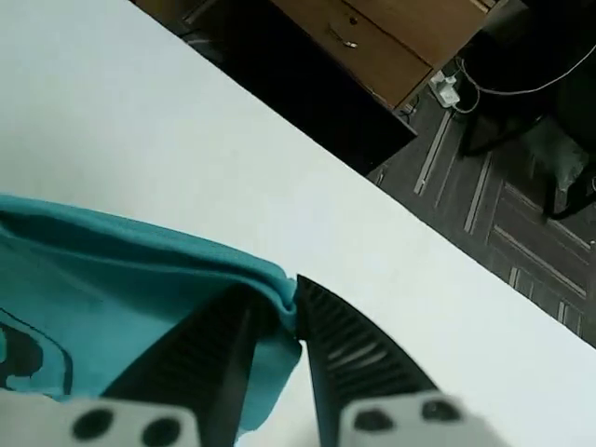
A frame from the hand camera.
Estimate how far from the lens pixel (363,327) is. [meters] 0.106m.
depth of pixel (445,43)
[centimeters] 102.0cm.
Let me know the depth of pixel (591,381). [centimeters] 47.1cm.
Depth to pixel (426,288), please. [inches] 17.3in.
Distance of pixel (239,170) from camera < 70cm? Yep.
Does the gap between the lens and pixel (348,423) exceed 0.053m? Yep.
